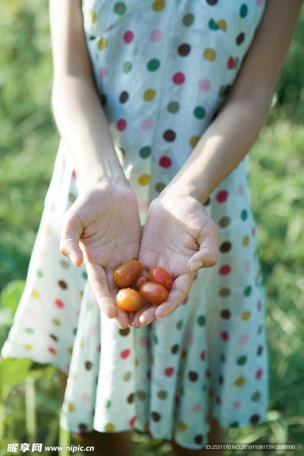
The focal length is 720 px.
Camera distance of the cherry tomato located at (x=127, y=272), in inches?
30.9 inches

Camera distance of the point at (x=61, y=293), in inches?
36.5 inches

Camera distance of the point at (x=101, y=2), in inches?
31.2 inches

